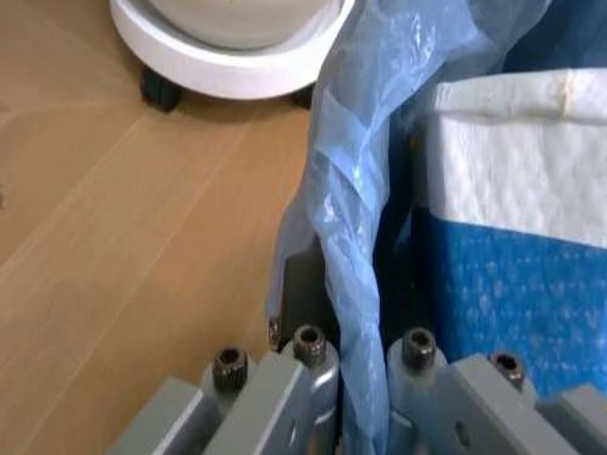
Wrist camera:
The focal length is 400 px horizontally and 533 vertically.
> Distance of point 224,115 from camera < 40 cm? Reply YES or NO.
NO
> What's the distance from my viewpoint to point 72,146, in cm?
58.7 cm
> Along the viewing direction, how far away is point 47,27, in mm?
696 mm
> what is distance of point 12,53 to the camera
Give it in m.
0.657 m
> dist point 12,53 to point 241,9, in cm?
42.1 cm
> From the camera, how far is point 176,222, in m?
0.553 m
